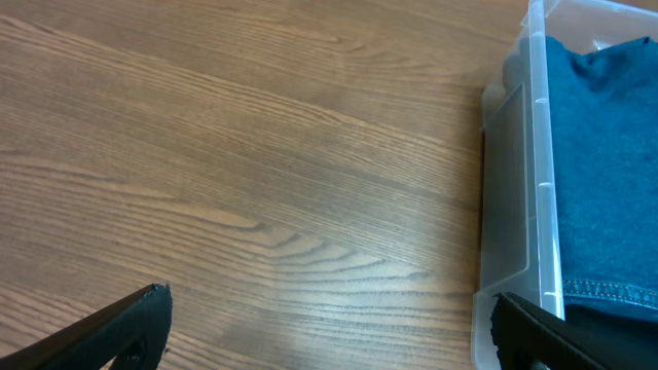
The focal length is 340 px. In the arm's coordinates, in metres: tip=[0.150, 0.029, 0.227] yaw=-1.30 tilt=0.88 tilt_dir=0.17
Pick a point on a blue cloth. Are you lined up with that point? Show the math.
Blue cloth: at (601, 81)
Spot straight below the gripper: (297, 323)
Error right in the image ~ 0.295 m
Error up in the image ~ 0.230 m
Image right, in the arm's axes = (cos(yaw), sin(yaw)) = (cos(-1.30), sin(-1.30)) = (0.267, -0.964)
Image up, in the arm's axes = (-sin(yaw), cos(yaw)) = (0.964, 0.267)
Move = error right * image right + error up * image up = 0.295 * (0.267, -0.964) + 0.230 * (0.964, 0.267) = (0.300, -0.223) m
New position = tip + move = (0.150, 0.029) + (0.300, -0.223) = (0.450, -0.194) m
Length of the move = sqrt(0.300**2 + (-0.223)**2) = 0.374 m
Lined up (within 0.02 m)? 0.374 >= 0.02, so no
